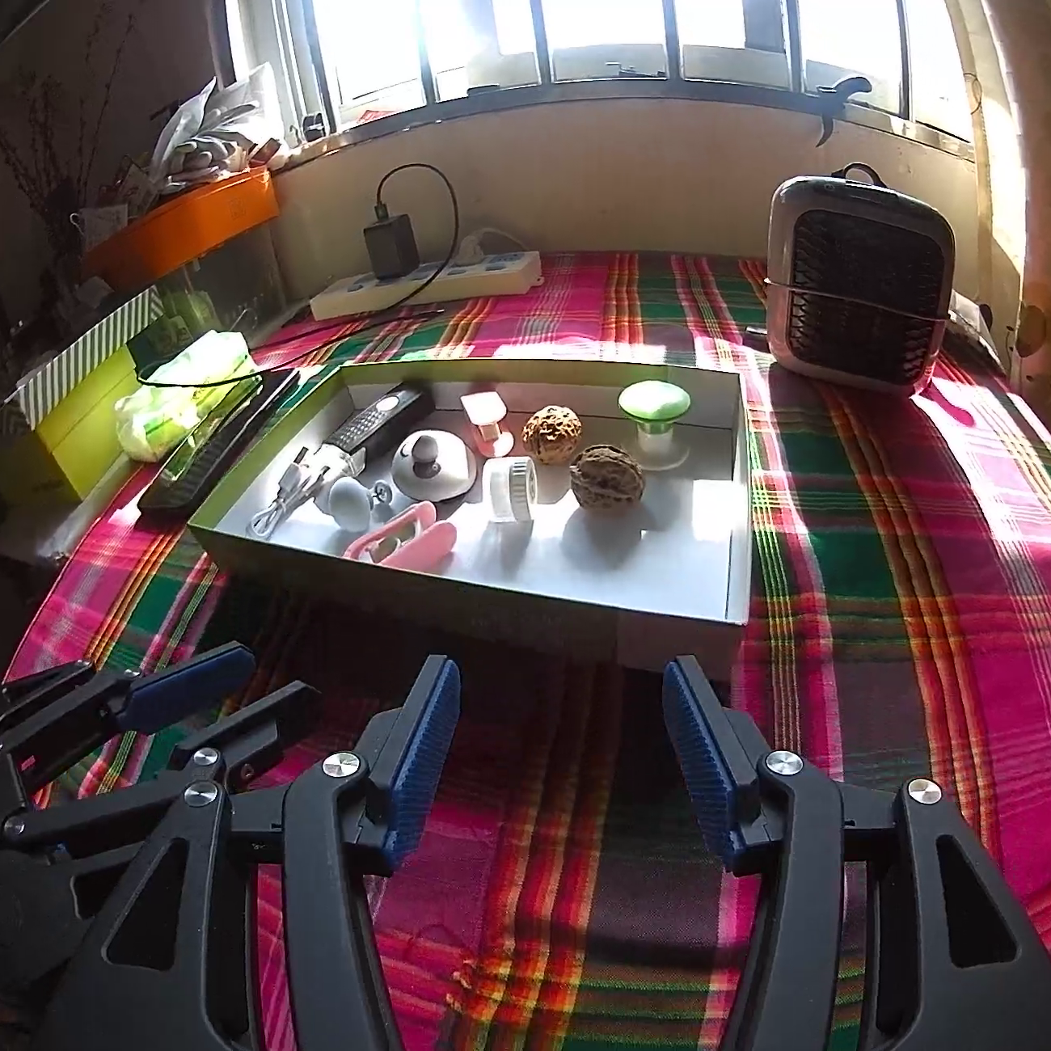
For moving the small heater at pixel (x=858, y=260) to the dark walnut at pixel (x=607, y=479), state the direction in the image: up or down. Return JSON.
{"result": "down"}

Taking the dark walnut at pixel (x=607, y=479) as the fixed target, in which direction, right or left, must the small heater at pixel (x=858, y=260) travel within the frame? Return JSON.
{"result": "left"}

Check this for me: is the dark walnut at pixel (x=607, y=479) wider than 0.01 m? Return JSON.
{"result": true}

